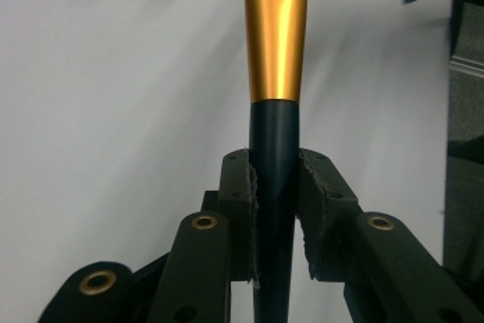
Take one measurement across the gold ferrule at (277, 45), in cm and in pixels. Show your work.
Physical span ≈ 1.6 cm
Edges: (248, 45), (303, 45)
Span in pixels = 303 − 248 = 55 px
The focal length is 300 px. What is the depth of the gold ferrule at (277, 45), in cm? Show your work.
Depth = focal length × physical span ÷ span in pixels = 300 × 1.6 ÷ 55 = 8.7 cm
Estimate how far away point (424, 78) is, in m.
0.28
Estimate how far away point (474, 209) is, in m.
0.33
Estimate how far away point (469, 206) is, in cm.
33.5
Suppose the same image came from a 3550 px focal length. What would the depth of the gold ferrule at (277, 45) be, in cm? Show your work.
Depth = focal length × physical span ÷ span in pixels = 3550 × 1.6 ÷ 55 = 103.3 cm
